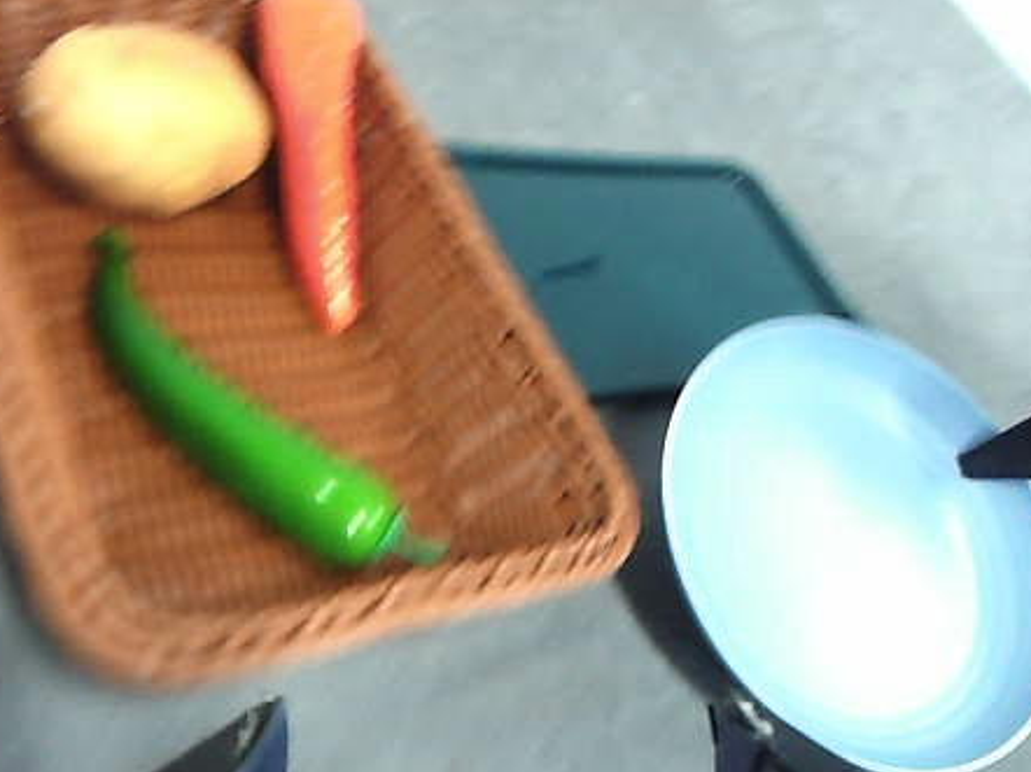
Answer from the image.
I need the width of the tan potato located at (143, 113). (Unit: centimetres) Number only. 8.8
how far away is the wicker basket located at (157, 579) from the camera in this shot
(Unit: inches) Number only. 13.1
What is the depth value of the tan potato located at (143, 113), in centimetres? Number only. 36.7
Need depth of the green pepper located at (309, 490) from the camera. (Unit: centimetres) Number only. 33.2
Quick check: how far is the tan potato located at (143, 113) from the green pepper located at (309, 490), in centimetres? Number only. 15.0
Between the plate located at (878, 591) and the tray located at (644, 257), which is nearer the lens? plate
